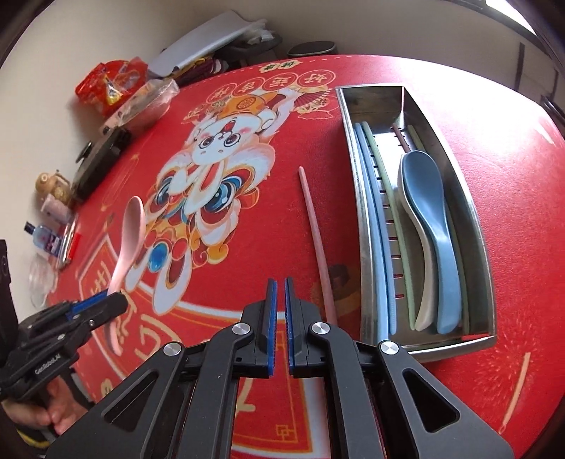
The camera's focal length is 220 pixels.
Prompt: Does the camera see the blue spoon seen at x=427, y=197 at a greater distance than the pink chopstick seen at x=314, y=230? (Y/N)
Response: N

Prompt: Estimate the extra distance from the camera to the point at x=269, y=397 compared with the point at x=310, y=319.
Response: ~51 mm

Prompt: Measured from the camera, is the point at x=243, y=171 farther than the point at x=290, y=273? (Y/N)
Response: Y

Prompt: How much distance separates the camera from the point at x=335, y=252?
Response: ~173 mm

